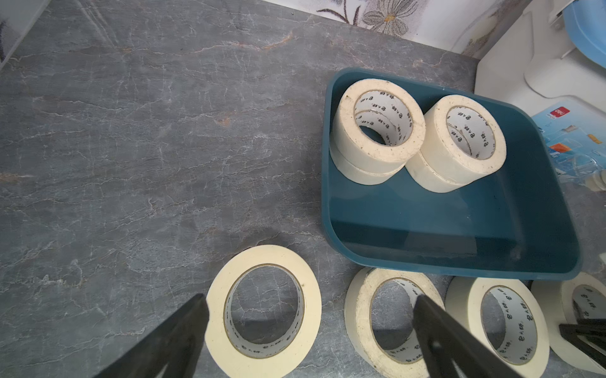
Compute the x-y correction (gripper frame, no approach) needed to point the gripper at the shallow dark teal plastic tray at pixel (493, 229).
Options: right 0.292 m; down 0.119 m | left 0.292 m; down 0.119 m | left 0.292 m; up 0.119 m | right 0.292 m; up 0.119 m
right 0.292 m; down 0.119 m
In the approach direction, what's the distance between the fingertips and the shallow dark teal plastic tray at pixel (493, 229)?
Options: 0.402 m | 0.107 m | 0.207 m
0.207 m
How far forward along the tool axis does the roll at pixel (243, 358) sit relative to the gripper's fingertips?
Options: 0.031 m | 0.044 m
0.044 m
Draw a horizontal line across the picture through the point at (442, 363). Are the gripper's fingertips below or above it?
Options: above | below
above
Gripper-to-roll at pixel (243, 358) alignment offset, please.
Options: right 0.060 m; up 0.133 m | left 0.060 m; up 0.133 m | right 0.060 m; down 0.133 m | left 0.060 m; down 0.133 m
left 0.060 m; down 0.133 m
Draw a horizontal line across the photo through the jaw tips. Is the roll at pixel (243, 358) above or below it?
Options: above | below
below
